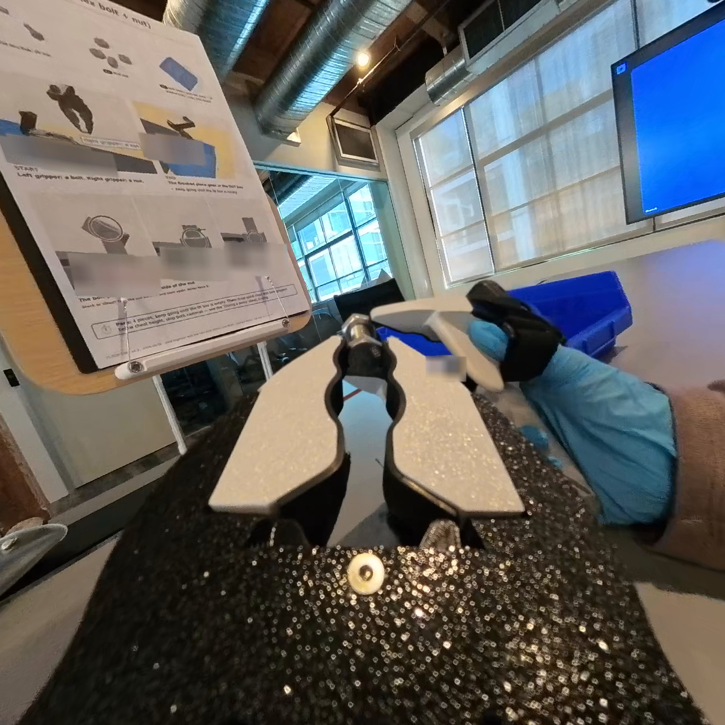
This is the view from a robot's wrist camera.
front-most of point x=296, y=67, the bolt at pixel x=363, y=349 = The bolt at pixel x=363, y=349.
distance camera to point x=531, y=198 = 352 centimeters.
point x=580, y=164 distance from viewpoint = 314 centimeters.
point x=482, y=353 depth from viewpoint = 16 centimeters.
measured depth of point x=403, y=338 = 46 centimeters.
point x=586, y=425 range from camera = 16 centimeters.
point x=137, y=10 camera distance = 224 centimeters.
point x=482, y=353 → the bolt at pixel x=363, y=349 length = 7 centimeters.
